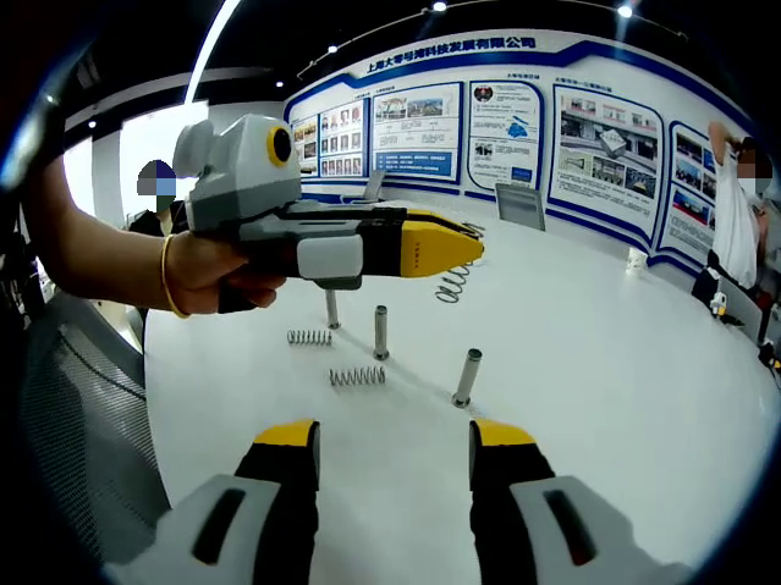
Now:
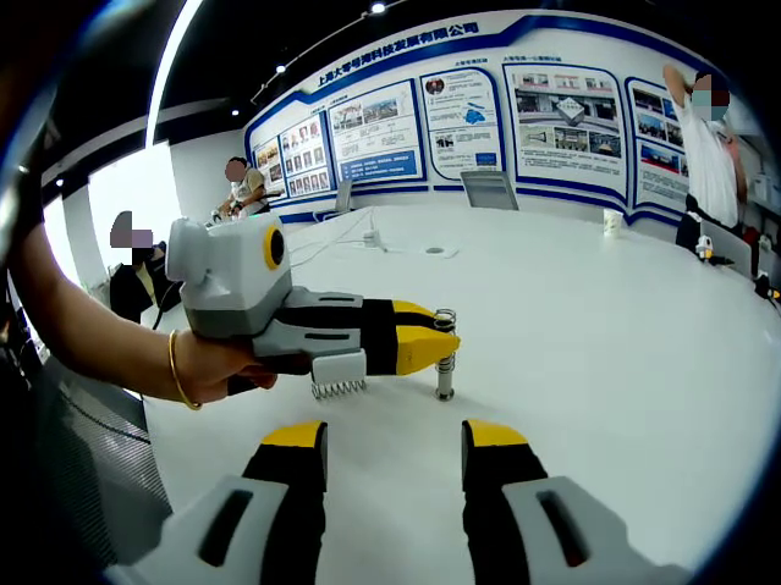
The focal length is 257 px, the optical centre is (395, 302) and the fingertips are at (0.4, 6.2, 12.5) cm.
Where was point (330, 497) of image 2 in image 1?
[323, 496]
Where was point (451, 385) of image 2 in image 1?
[469, 393]
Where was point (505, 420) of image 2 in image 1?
[514, 423]
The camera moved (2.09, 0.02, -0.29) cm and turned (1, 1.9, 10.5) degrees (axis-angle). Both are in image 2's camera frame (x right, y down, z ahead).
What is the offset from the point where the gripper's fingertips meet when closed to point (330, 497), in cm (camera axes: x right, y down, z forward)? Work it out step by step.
Match in image 1: (323, 496)
Lens distortion: too large to triangulate
Depth by eye: about 13.7 cm
Right of the camera: about -4.5 cm
Down from the camera: about 13.6 cm
From the fingertips = (right, down, depth) - fingertips = (-4.5, 13.6, 13.7) - (0.4, 6.2, 12.5) = (-4.9, 7.4, 1.2) cm
Would closing now pinch that exact spot? no
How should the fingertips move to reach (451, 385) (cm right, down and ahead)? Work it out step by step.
Match in image 1: (469, 393)
Lens distortion: too large to triangulate
Depth by eye: about 20.4 cm
Right of the camera: about 4.7 cm
Down from the camera: about 6.9 cm
From the fingertips = (right, down, depth) - fingertips = (4.7, 6.9, 20.4) - (0.4, 6.2, 12.5) = (4.3, 0.7, 7.9) cm
Would closing now pinch that exact spot? no
